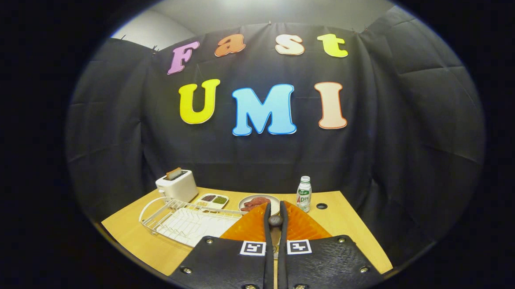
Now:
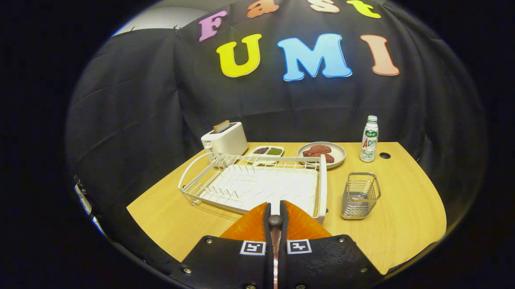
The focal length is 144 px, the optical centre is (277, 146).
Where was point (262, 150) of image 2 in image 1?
[210, 197]
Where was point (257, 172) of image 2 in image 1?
[202, 217]
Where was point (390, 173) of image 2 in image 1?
[322, 224]
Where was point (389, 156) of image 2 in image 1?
[326, 206]
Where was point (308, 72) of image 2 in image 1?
[255, 128]
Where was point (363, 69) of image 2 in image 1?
[308, 124]
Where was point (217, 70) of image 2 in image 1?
[176, 112]
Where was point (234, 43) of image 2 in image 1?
[195, 86]
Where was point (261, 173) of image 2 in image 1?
[205, 218]
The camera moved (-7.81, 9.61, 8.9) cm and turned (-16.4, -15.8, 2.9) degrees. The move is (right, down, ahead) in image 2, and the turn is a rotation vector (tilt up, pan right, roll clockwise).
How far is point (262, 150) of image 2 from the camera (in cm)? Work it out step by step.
Same point in image 1: (210, 197)
Lens distortion: too large to triangulate
Depth by eye ≈ 69.9 cm
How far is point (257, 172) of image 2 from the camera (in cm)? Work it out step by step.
Same point in image 1: (202, 217)
Lens distortion: too large to triangulate
Depth by eye ≈ 52.3 cm
